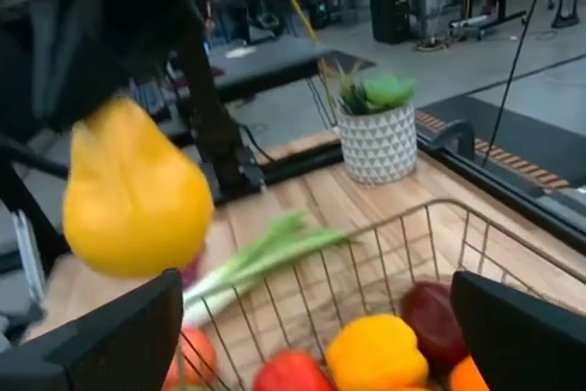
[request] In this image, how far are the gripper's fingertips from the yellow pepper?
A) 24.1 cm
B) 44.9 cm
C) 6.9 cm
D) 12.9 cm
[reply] A)
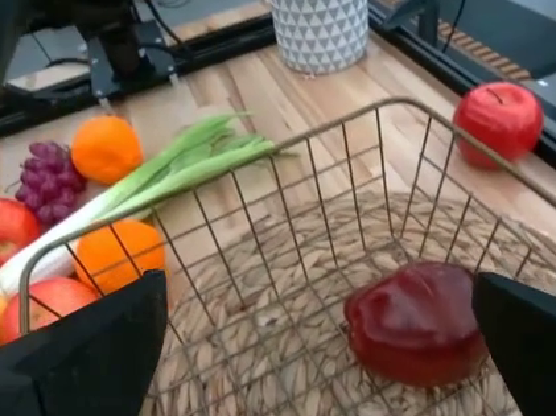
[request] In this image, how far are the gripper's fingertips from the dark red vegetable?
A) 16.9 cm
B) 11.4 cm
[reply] A)
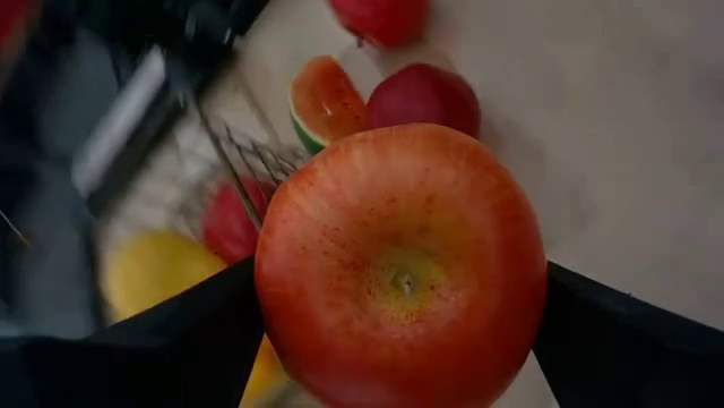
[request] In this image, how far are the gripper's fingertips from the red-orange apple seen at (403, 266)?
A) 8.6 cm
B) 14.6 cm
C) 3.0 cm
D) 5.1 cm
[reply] C)
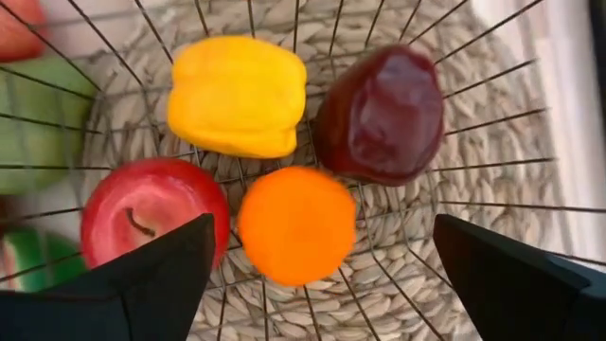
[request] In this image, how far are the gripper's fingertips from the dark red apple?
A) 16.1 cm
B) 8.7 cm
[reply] B)
